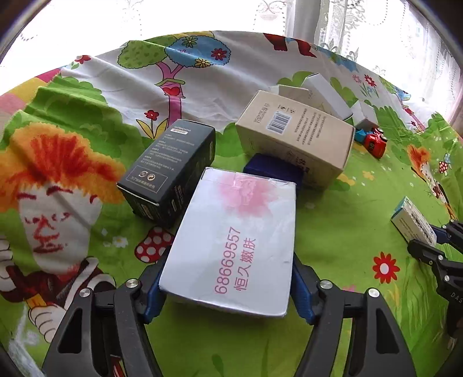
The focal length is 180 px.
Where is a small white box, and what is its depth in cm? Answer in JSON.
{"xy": [230, 258], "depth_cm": 8.6}
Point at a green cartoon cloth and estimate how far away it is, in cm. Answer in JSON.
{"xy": [79, 221], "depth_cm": 9.1}
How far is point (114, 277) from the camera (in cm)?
10.3
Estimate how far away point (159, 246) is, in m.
0.126
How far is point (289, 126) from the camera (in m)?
0.130
